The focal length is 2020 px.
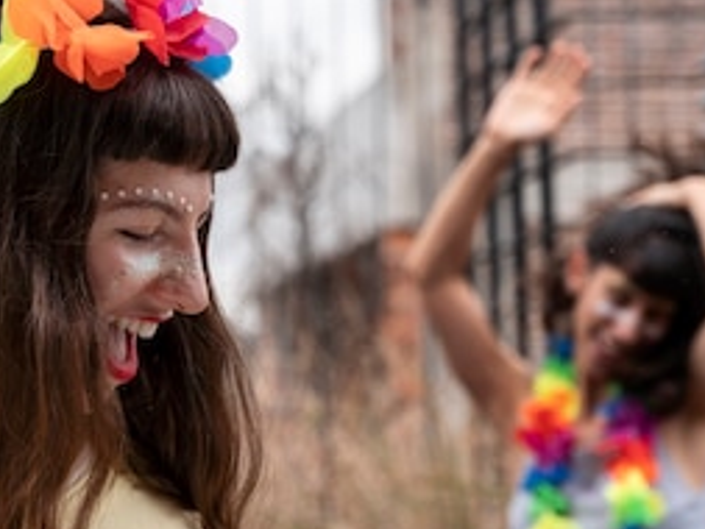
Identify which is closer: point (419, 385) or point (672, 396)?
point (672, 396)

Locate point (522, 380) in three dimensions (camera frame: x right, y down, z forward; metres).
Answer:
(0.35, 0.24, 4.16)

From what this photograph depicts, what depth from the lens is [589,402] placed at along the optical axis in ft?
13.0

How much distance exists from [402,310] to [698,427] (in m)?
4.15

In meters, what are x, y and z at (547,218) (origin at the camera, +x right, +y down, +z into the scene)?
(0.61, -0.14, 6.37)

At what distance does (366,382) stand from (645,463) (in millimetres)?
3026

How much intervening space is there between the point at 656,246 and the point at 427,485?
201cm

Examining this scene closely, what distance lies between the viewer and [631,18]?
937 centimetres

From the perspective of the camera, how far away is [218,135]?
177 cm

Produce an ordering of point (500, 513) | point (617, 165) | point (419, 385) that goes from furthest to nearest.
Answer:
point (617, 165) → point (419, 385) → point (500, 513)

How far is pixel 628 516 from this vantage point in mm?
3775

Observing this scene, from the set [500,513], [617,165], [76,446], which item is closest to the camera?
[76,446]

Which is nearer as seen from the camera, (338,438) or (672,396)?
(672,396)

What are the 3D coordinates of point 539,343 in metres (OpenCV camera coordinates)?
(0.74, 0.31, 7.97)

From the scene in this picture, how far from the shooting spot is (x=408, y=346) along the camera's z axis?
755 centimetres

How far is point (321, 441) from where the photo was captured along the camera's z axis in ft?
20.5

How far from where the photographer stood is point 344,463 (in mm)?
5877

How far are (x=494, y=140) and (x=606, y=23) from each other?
755 centimetres

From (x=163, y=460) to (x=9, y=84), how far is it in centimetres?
42

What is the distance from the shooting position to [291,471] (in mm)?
5972

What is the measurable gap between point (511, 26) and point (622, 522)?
3.52 metres

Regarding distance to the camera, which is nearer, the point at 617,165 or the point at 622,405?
the point at 622,405

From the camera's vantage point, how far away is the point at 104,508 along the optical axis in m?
1.77
